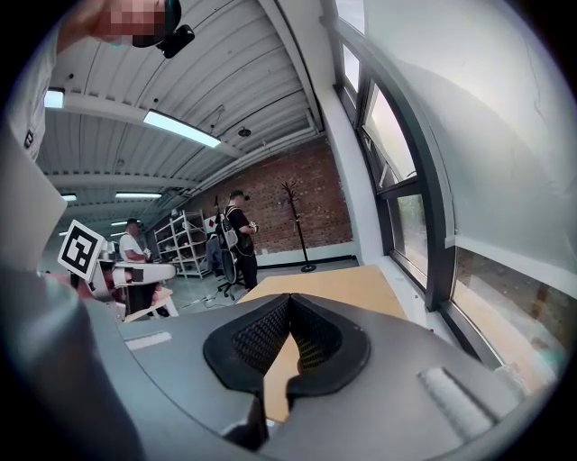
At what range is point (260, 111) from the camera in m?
1.81

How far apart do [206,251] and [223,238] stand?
0.95 metres

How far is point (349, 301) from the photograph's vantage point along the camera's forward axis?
381 millimetres

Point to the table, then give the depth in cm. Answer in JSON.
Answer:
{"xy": [335, 286], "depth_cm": 49.5}

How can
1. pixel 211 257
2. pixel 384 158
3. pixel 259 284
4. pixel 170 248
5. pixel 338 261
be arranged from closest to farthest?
pixel 259 284, pixel 384 158, pixel 211 257, pixel 338 261, pixel 170 248

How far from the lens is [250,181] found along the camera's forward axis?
10.108 feet

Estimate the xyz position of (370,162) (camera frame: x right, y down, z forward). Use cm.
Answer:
(85.4, -69.2, 123.3)

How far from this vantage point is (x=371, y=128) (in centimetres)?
108.4

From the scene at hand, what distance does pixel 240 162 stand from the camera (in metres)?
2.66

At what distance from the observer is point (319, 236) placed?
2.74 meters

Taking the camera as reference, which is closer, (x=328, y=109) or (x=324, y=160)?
(x=328, y=109)

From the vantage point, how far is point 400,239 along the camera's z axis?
123.4 cm

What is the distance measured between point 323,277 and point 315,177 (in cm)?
236.9

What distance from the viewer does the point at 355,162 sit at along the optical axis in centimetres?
133.2

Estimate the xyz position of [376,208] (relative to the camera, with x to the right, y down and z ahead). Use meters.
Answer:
(0.953, -0.211, 1.331)

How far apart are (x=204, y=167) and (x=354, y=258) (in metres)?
4.14

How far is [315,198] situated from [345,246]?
1142 millimetres

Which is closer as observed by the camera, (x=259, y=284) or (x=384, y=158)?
(x=259, y=284)
